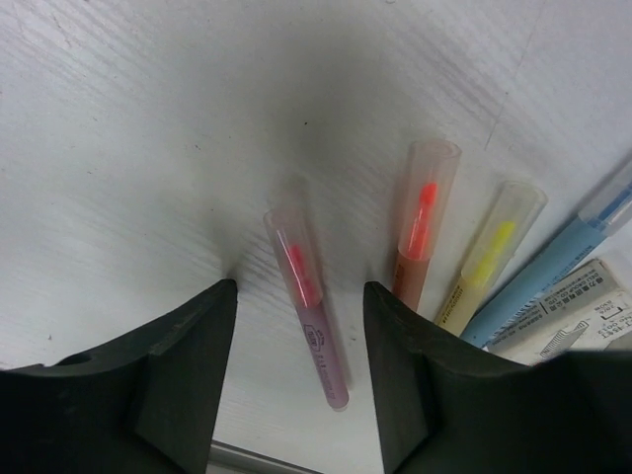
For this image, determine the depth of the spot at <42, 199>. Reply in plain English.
I'd estimate 119 mm.

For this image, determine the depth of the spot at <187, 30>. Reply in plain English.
I'd estimate 92 mm.

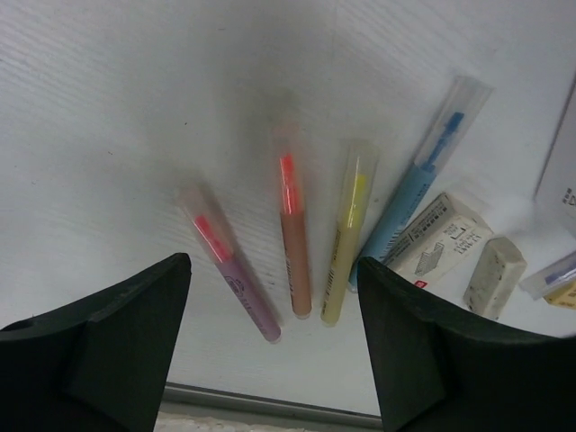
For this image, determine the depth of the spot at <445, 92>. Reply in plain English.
I'd estimate 135 mm.

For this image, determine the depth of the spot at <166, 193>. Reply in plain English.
I'd estimate 148 mm.

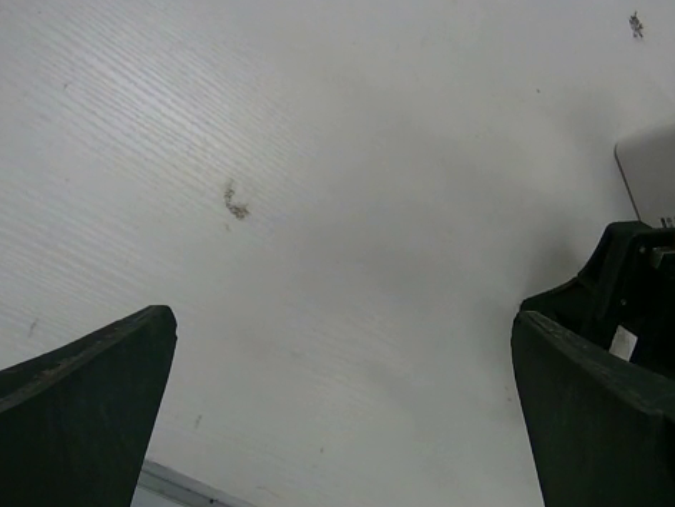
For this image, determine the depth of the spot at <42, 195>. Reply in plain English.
I'd estimate 282 mm.

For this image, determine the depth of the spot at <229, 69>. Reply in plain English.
I'd estimate 320 mm.

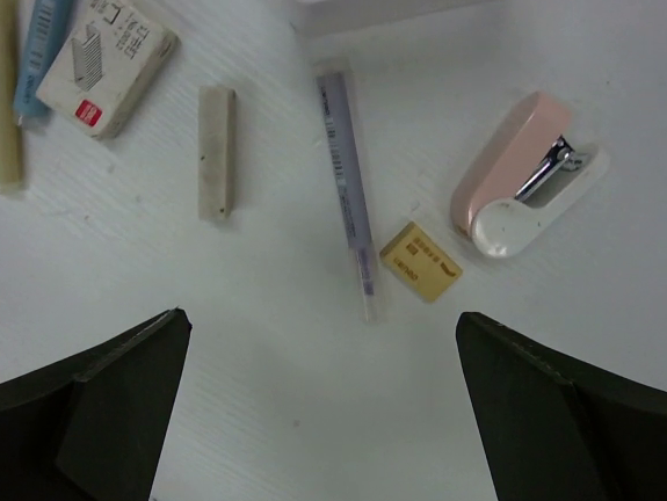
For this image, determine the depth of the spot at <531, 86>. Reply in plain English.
I'd estimate 200 mm.

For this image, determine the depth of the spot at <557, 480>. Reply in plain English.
I'd estimate 86 mm.

